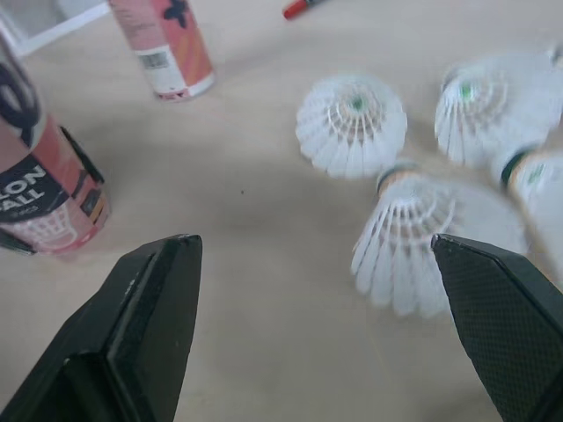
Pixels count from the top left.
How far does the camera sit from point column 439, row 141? 8.1 inches
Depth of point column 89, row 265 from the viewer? 8.1 inches
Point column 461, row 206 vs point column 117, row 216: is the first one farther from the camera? No
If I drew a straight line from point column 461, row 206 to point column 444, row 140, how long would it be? 2.2 inches
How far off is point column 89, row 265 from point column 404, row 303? 7.1 inches
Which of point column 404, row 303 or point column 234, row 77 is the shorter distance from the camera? Point column 404, row 303
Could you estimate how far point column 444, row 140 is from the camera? 8.0 inches
